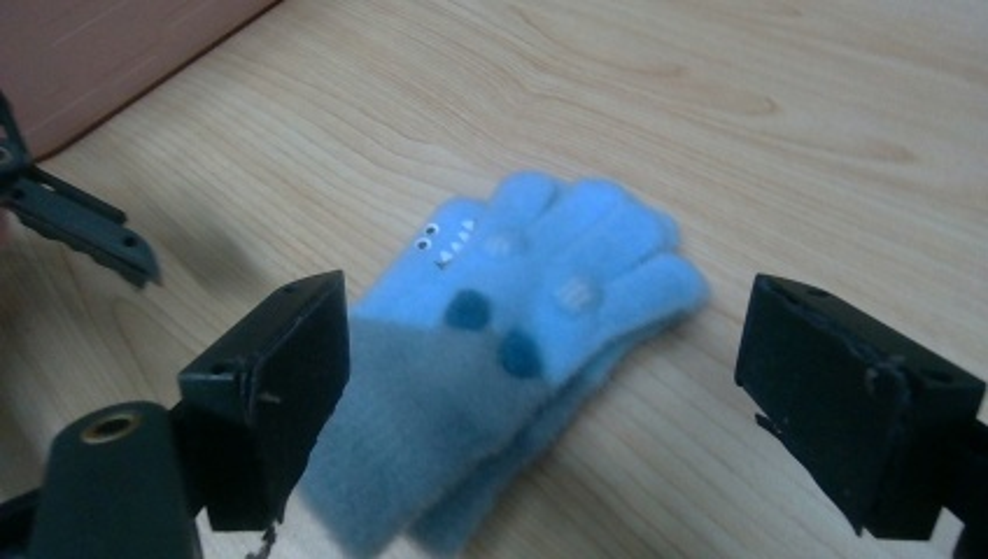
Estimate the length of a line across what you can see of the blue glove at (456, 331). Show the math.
Actual span ≈ 7.4 cm
Endpoints: (390, 266), (559, 433)
Span in the image = √((559 − 390)² + (433 − 266)²) = 238 px
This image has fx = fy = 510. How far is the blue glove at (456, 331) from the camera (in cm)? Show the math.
Depth = focal length × actual span ÷ span in the image = 510 × 7.4 ÷ 238 = 15.9 cm
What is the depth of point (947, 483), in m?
0.06
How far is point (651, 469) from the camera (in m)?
0.14
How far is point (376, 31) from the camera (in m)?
0.26
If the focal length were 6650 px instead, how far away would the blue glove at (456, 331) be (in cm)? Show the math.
Depth = focal length × actual span ÷ span in the image = 6650 × 7.4 ÷ 238 = 206.8 cm
